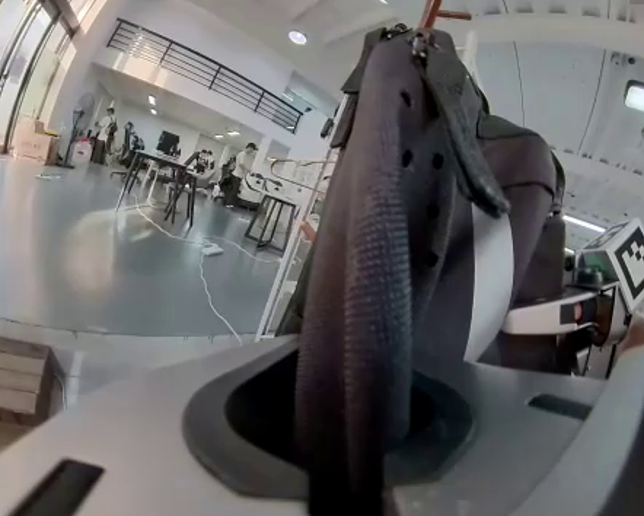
**Question:** Estimate the depth separation of the spot at pixel x=185, y=53 relative to the spot at pixel x=174, y=264.
A) 97 centimetres B) 201 centimetres
**Answer:** B) 201 centimetres

**Question:** Check if the spot at pixel x=175, y=140 is closer to camera than the spot at pixel x=264, y=59.
A) No B) Yes
**Answer:** B) Yes

**Question:** For this image, determine the depth of the spot at pixel x=245, y=268.
A) 49 centimetres B) 101 centimetres C) 435 centimetres D) 210 centimetres
**Answer:** D) 210 centimetres

**Question:** Could you tell me how far apart the spot at pixel x=175, y=140 and the spot at pixel x=128, y=235 really are?
A) 220 centimetres B) 145 centimetres C) 510 centimetres D) 335 centimetres
**Answer:** D) 335 centimetres

**Question:** From this vantage point, how far off is the spot at pixel x=300, y=228?
A) 109 centimetres B) 173 centimetres C) 275 centimetres
**Answer:** A) 109 centimetres

**Question:** From this vantage point, how far off is the spot at pixel x=128, y=235?
A) 285 centimetres B) 166 centimetres C) 838 centimetres D) 489 centimetres
**Answer:** B) 166 centimetres

**Question:** If I drew a straight line from the spot at pixel x=264, y=59 to the spot at pixel x=245, y=268, how long would it be?
A) 1030 centimetres B) 644 centimetres
**Answer:** B) 644 centimetres

